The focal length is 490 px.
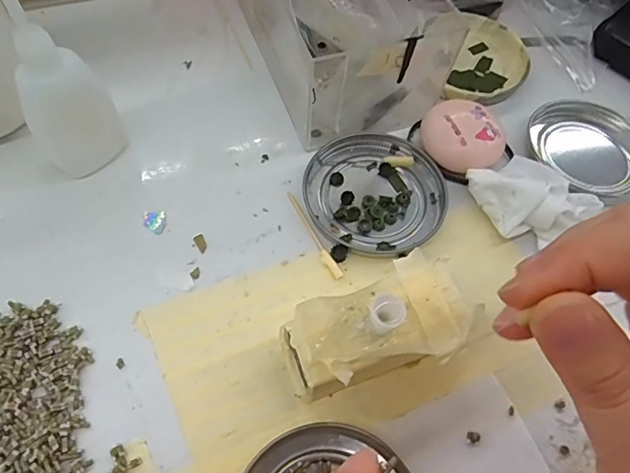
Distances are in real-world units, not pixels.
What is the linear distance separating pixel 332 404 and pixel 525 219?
0.464 ft

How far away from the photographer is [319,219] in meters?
0.273

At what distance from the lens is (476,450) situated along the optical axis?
21.8cm

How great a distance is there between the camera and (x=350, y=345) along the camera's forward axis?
8.13 inches

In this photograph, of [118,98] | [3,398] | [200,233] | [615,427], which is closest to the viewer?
[615,427]

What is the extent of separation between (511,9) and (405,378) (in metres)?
0.289

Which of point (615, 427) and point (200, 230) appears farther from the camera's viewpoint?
point (200, 230)

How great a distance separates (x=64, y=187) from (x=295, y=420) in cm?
17.9

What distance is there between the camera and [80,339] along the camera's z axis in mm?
232

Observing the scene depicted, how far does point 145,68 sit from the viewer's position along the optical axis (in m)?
0.320

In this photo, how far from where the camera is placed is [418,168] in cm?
29.5

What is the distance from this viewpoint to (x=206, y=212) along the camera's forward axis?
0.886ft

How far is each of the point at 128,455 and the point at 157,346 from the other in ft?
0.158

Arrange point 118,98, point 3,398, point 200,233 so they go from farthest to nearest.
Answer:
point 118,98, point 200,233, point 3,398

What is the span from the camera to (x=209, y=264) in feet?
0.840

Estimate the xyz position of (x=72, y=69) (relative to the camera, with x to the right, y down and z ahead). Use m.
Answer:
(-0.117, -0.081, 0.237)

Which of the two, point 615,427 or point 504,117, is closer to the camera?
point 615,427

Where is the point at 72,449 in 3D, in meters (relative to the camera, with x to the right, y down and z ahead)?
(-0.103, 0.091, 0.208)

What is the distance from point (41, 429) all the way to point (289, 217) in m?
0.152

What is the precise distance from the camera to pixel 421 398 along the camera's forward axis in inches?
8.93

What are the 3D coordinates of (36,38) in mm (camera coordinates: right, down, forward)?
(-125, -89, 220)

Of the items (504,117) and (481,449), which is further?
(504,117)
